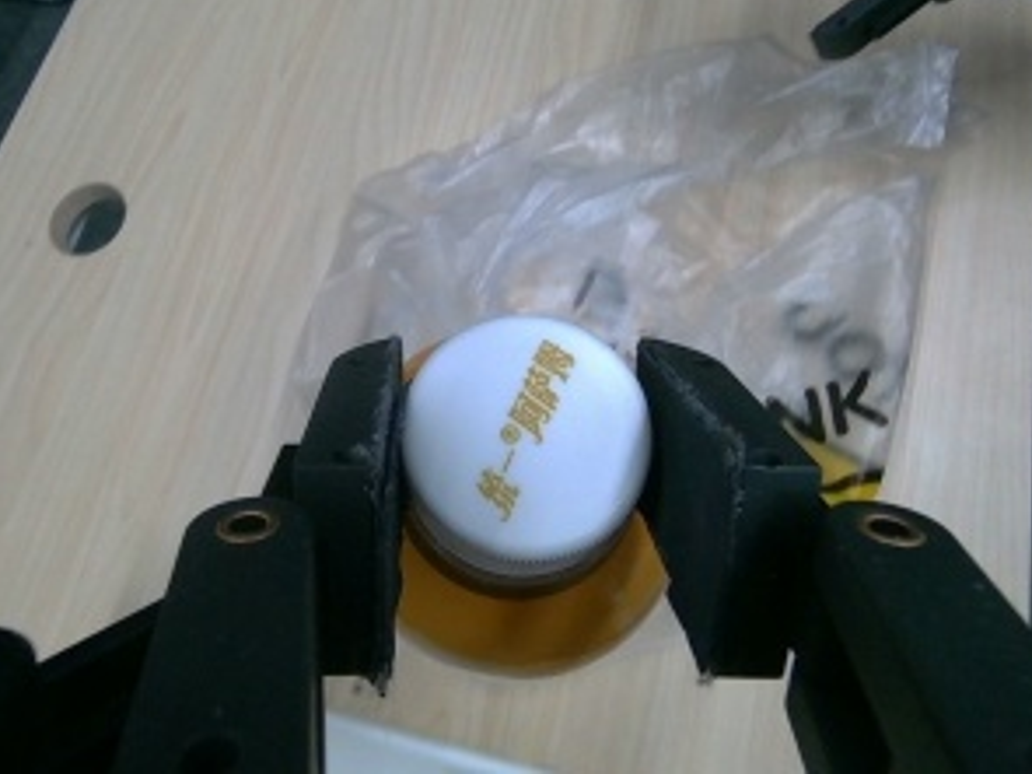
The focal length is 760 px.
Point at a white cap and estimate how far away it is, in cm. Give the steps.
Location: (522, 425)
Edges: (526, 316), (526, 583)
Size in pixels = 583 - 316 = 267 px
Physical size ≈ 3.2 cm
Distance from the camera = focal length * physical size / size in pixels = 760 * 3.2 / 267 = 9.1 cm
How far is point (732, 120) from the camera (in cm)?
41.3
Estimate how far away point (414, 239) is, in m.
0.360
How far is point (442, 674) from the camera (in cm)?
34.5
